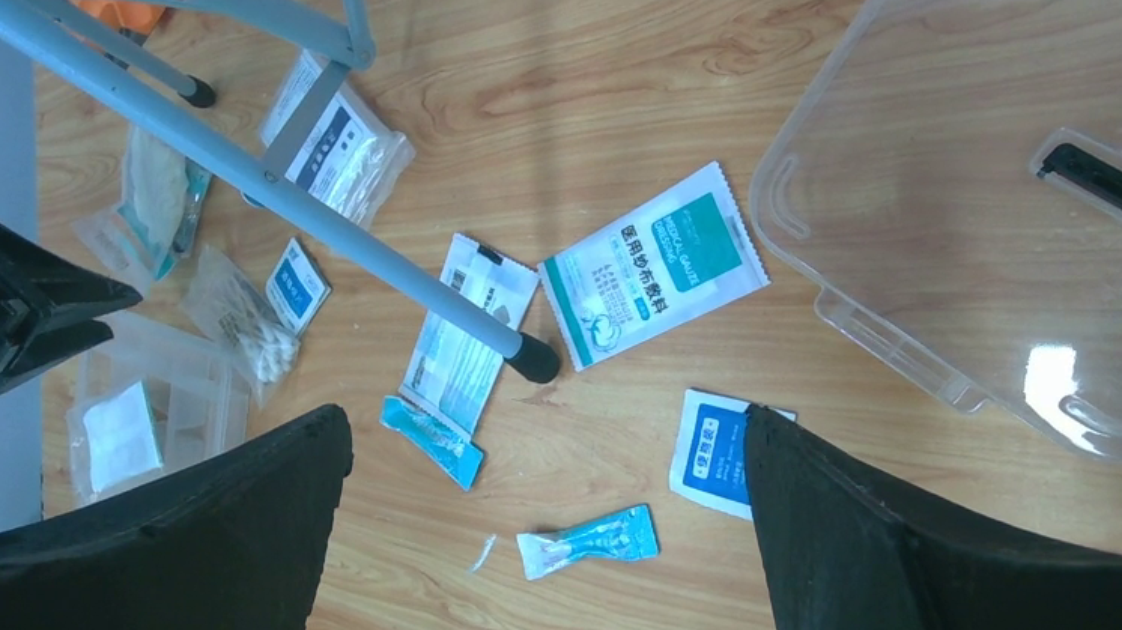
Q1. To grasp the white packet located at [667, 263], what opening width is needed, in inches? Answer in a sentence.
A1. A grasp on the white packet located at [667, 263] requires a jaw opening of about 2.3 inches.

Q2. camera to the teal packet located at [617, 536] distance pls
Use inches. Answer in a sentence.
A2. The z-distance from the camera to the teal packet located at [617, 536] is 12.3 inches.

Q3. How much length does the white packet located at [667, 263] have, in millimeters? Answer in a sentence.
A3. The maximum extent of the white packet located at [667, 263] is roughly 101 millimeters.

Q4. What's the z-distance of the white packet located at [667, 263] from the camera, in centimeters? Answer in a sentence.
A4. The camera is separated from the white packet located at [667, 263] by 29.6 centimeters.

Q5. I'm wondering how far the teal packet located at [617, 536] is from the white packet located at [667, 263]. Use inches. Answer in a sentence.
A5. In the real scene, the white packet located at [667, 263] and the teal packet located at [617, 536] are separated by 5.2 inches, point to point.

